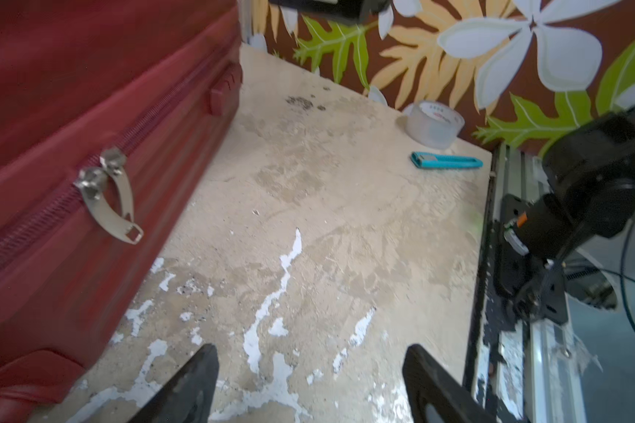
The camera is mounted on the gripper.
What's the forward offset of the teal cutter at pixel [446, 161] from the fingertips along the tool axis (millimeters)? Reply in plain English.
The along-axis distance from the fingertips to the teal cutter at pixel [446, 161] works out to 364 millimeters.
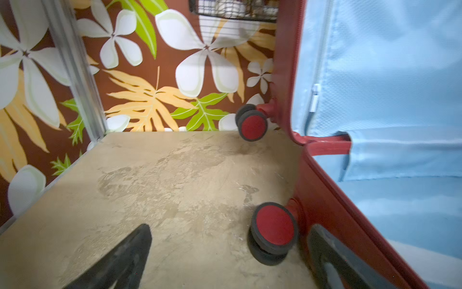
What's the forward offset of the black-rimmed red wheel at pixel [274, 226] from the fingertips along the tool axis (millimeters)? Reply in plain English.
The along-axis distance from the fingertips to the black-rimmed red wheel at pixel [274, 226] works out to 69 millimeters.
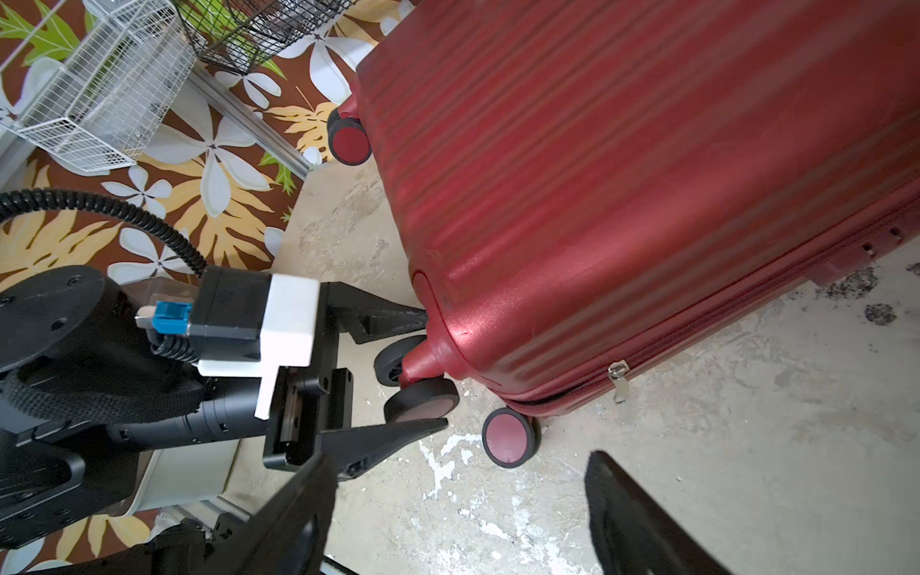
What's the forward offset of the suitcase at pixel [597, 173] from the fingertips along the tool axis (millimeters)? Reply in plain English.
The along-axis distance from the fingertips to the suitcase at pixel [597, 173] works out to 116 millimeters.
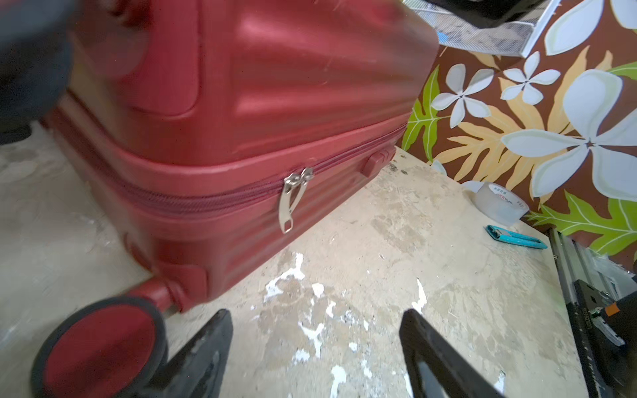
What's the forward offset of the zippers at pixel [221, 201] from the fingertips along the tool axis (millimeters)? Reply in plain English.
The along-axis distance from the fingertips to the zippers at pixel [221, 201] works out to 47 millimeters.
